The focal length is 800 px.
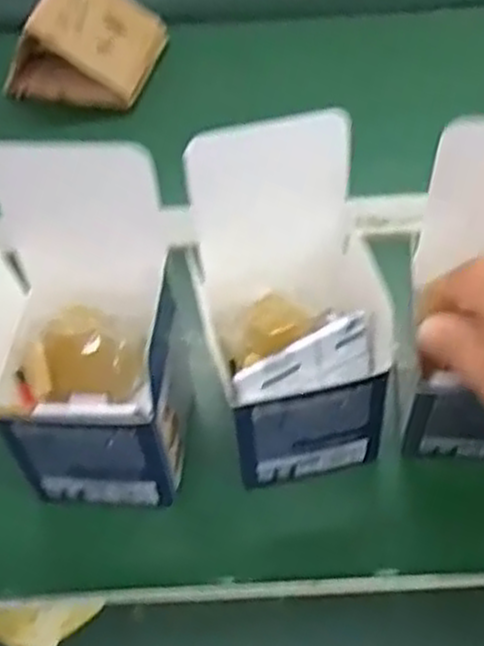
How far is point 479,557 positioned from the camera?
1.571ft

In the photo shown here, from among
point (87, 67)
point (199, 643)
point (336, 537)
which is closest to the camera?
point (199, 643)

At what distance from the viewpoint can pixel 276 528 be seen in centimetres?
45.9

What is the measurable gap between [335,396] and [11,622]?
203 millimetres

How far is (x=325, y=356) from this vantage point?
40.8 cm

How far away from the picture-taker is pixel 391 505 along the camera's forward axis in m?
0.467

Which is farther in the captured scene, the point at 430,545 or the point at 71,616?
the point at 430,545

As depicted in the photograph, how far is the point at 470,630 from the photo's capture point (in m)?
0.385

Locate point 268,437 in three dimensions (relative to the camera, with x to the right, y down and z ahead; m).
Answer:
(0.014, 0.061, 0.424)

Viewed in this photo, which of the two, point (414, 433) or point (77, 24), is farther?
point (77, 24)

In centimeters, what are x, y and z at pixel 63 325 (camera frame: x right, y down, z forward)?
(-9.5, 0.2, 42.8)

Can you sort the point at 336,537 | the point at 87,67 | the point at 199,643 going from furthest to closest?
the point at 87,67 > the point at 336,537 > the point at 199,643

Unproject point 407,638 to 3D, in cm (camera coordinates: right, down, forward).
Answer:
(8.2, 15.7, 38.8)

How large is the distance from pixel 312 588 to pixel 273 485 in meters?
0.066

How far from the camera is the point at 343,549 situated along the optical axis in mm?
463

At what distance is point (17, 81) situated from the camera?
0.699m

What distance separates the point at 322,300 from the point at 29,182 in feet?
0.575

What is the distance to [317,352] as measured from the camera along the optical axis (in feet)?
1.326

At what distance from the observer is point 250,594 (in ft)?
1.377

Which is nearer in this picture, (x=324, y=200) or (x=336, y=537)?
(x=324, y=200)

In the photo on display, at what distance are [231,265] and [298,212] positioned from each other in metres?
0.047

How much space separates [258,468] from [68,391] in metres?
0.112

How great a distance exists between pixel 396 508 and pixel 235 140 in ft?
0.772
